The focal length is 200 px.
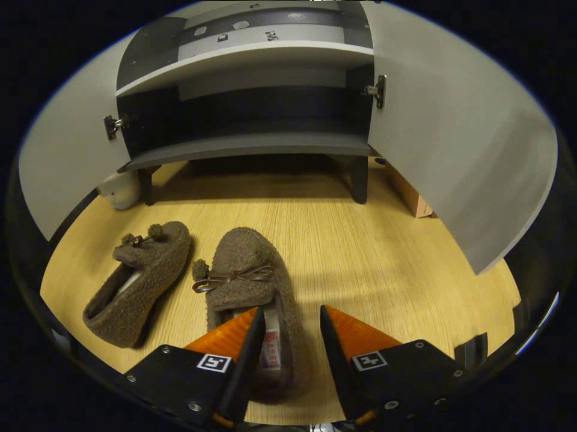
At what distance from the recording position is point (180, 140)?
0.362 m

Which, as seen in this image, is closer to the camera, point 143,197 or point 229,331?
point 229,331

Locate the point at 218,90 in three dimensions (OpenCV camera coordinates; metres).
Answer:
(-0.191, -0.392, 0.396)

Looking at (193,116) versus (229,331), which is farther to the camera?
(193,116)

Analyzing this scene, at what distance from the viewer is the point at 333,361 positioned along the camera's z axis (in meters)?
0.071

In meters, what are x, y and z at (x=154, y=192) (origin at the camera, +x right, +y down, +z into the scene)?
(-0.362, -0.073, 0.424)

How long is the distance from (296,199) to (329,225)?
9.9 cm

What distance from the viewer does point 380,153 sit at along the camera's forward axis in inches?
9.64

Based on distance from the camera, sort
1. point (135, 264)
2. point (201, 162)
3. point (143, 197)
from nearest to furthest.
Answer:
point (135, 264) → point (143, 197) → point (201, 162)

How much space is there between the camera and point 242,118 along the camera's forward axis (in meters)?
0.466

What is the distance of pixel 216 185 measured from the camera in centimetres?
44.0

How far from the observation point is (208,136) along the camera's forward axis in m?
0.352

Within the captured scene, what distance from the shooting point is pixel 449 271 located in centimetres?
23.3

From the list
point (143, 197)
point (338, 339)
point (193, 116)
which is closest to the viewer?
point (338, 339)

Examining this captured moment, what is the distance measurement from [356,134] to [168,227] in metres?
0.383

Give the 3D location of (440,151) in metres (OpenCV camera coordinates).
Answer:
(0.138, -0.068, 0.125)

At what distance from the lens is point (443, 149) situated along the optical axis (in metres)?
0.120

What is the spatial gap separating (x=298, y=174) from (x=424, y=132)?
0.349 meters

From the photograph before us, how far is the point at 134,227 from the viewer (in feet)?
1.066

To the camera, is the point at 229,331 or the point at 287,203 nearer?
the point at 229,331

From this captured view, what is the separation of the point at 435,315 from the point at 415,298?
0.162ft

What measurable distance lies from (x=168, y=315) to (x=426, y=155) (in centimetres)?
38.3

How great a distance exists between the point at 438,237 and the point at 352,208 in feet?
0.642
